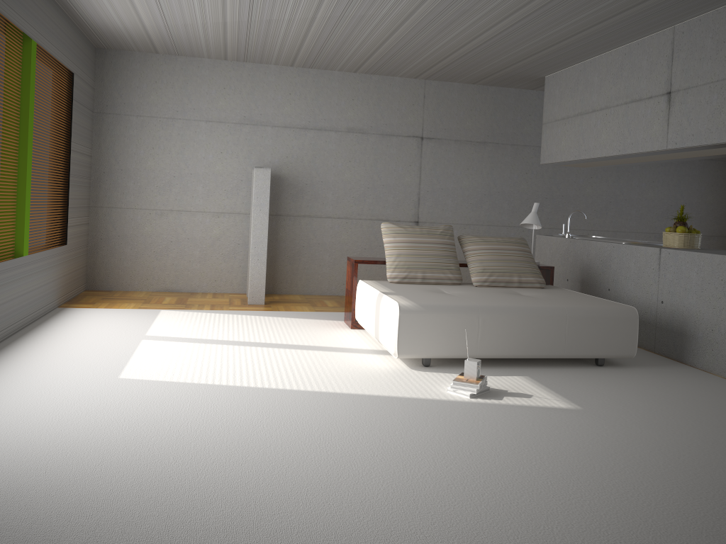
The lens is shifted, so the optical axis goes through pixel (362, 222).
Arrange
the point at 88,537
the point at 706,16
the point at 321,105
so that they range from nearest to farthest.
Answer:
the point at 88,537 < the point at 706,16 < the point at 321,105

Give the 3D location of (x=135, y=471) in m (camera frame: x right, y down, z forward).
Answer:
(-1.04, 1.14, 2.85)

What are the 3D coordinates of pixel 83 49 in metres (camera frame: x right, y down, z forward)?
(-3.31, -2.04, 7.41)

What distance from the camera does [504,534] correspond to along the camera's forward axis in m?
2.46

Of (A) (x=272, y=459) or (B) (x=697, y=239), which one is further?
(B) (x=697, y=239)

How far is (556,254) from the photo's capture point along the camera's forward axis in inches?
312

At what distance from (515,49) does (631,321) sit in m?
3.40

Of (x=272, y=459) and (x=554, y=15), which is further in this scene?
(x=554, y=15)

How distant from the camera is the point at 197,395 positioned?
13.1ft

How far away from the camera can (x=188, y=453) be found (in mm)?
3082

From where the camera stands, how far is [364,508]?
261 centimetres

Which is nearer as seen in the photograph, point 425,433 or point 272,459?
point 272,459

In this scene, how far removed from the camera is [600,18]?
231 inches

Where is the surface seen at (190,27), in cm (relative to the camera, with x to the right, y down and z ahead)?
(-190, -214, 690)

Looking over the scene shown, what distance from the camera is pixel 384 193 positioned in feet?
29.3

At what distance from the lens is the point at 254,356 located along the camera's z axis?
5.09 meters

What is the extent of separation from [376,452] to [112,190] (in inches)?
244

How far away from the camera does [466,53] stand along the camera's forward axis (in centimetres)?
742

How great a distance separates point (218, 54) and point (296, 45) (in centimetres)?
128

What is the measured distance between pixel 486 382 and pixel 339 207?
471 centimetres

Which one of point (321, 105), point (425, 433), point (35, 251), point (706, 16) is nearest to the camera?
point (425, 433)

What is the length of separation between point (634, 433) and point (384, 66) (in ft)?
19.2

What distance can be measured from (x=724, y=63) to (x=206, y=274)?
641cm
